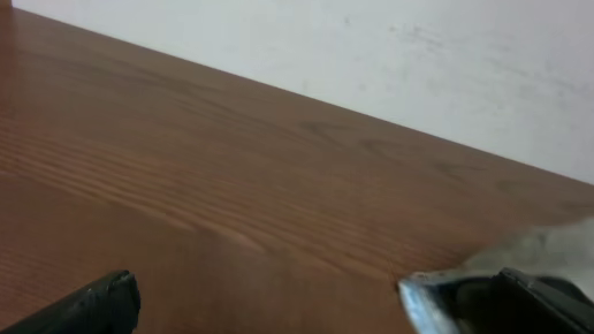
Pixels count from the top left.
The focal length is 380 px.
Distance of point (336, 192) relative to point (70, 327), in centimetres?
About 35.9 centimetres apart.
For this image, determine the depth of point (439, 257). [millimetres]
I'd say 371 millimetres.
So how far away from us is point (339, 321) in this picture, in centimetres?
Around 28.3 centimetres.
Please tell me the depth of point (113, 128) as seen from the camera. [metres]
0.420 metres, roughly.
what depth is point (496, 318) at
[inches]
I'd estimate 3.6 inches.
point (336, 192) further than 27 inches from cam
No
